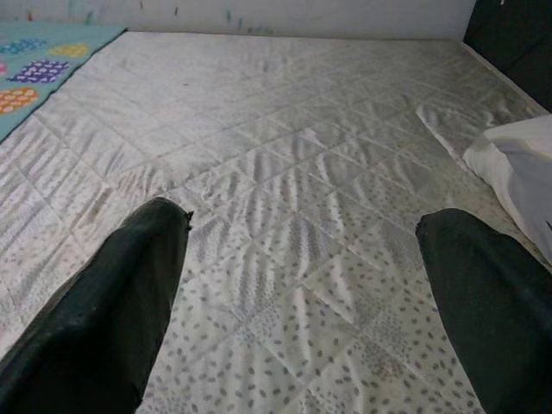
Camera-to-pixel <331, 307> range, in metres?
0.446 metres.
Estimate the camera's range to pixel <515, 55>. Answer in metres.
0.980 metres.
Which has the lower depth value, pixel <24, 47> or pixel <324, 103>?
Pixel <324, 103>.
camera to pixel <156, 343> distance pls
Answer in metres.
0.080 metres.
Measure pixel <324, 103> to pixel <24, 47>, straight line. Answer in metres.
0.951 metres.
